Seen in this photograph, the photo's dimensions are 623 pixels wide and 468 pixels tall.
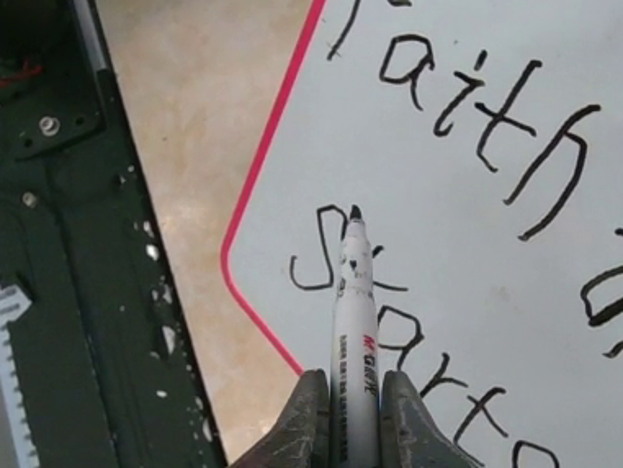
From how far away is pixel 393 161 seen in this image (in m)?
0.316

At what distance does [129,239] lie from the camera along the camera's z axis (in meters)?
0.496

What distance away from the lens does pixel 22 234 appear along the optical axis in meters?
0.513

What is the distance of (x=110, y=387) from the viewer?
0.472 m

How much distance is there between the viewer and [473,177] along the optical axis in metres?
0.286

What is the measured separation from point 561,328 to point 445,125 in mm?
95

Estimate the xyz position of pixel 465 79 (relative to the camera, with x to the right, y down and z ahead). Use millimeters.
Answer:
(61, -60, 277)

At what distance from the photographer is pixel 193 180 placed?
19.64 inches

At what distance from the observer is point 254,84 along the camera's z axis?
50.7 centimetres

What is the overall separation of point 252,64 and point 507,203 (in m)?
0.283

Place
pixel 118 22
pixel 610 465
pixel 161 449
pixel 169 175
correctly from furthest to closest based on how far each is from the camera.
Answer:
pixel 118 22
pixel 169 175
pixel 161 449
pixel 610 465

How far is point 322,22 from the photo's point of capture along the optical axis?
12.72 inches

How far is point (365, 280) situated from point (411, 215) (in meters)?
0.159

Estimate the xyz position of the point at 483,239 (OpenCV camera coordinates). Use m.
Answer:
(0.072, 0.002, 0.291)

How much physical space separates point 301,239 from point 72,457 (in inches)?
8.68

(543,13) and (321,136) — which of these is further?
(321,136)

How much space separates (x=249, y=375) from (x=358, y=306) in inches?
12.24

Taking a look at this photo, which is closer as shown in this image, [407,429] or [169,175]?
[407,429]

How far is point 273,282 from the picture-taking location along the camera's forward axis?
1.337 feet

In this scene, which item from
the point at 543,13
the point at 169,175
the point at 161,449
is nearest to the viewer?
the point at 543,13

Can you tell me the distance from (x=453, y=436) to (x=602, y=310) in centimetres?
11.3

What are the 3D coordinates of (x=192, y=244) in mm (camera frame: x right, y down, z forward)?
(-78, 8, 486)

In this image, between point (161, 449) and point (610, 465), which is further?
point (161, 449)
